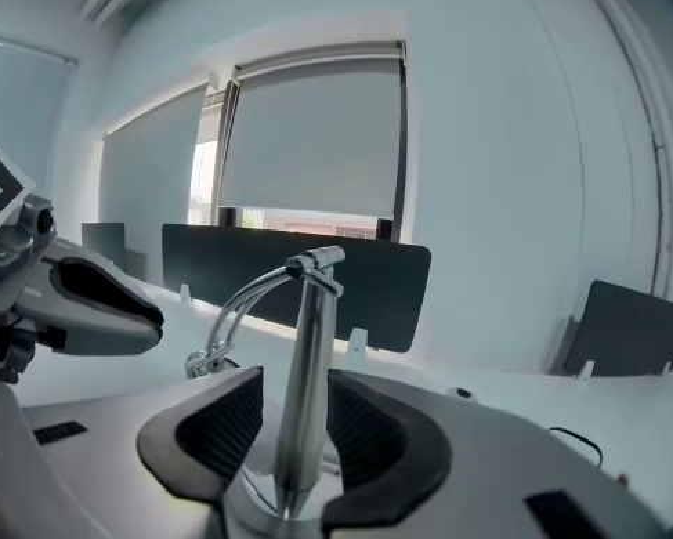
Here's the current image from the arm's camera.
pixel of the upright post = <306, 365>
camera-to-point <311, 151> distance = 71 cm.
